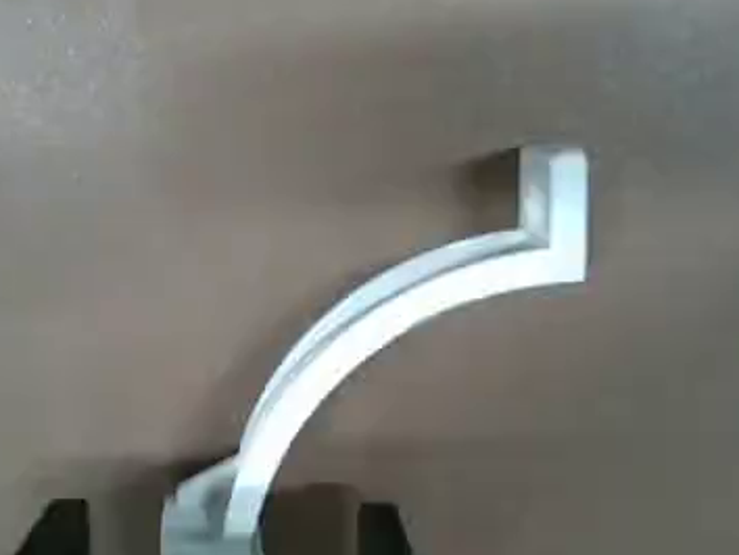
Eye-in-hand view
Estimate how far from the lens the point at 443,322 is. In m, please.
0.149 meters.
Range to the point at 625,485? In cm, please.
15.9 centimeters.
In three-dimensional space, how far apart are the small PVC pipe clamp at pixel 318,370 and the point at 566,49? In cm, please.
6.8 centimeters.
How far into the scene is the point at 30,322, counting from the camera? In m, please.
0.144 meters.
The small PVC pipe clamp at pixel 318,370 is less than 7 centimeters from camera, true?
No.
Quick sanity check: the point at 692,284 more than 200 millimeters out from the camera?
No.
